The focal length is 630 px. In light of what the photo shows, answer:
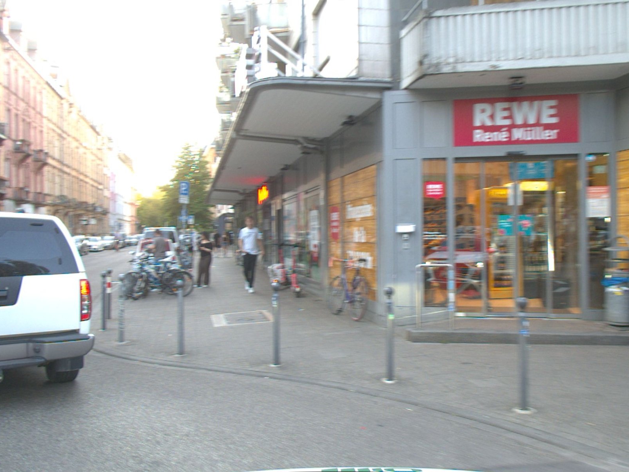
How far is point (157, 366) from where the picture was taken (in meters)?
7.70

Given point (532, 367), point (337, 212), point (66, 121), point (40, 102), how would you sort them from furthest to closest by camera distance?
1. point (66, 121)
2. point (40, 102)
3. point (337, 212)
4. point (532, 367)

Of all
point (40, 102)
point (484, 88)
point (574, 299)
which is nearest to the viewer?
point (484, 88)

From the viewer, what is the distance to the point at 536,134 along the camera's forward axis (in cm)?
917

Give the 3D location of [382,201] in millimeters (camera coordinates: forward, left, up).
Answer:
(9957, -1074, 508)

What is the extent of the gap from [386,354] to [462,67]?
388 cm

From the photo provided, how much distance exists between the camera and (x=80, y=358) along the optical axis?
598cm

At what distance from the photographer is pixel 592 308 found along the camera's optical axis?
354 inches

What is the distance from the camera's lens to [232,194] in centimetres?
3430

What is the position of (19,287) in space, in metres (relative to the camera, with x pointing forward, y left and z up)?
(5.72, 2.60, -0.43)

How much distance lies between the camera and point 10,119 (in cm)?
4963

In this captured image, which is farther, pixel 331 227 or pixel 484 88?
pixel 331 227

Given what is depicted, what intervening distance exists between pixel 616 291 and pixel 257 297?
854 cm

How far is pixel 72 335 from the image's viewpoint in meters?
5.94

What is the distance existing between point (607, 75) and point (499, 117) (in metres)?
1.58

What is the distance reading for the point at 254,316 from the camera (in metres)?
11.5

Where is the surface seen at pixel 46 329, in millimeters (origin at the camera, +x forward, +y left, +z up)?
(5758, 2389, -798)

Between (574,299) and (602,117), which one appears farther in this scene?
(574,299)

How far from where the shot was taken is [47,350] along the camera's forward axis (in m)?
5.79

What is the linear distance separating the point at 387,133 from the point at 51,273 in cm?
552

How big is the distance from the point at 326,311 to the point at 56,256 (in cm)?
626

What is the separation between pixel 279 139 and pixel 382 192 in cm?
435

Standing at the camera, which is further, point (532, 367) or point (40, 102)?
point (40, 102)
